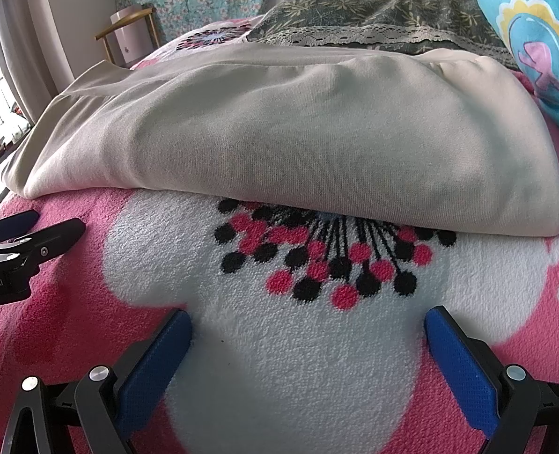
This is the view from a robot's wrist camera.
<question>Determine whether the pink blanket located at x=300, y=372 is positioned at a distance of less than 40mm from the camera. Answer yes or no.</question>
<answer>No</answer>
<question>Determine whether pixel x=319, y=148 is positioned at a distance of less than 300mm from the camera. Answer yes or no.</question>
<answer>Yes</answer>
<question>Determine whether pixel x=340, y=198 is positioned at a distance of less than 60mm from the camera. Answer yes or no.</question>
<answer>No</answer>
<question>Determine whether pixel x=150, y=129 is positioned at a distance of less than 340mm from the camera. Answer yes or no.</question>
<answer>Yes</answer>
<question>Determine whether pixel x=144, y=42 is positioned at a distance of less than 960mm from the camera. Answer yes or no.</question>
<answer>No</answer>
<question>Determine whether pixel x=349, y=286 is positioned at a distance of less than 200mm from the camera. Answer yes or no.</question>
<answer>Yes</answer>
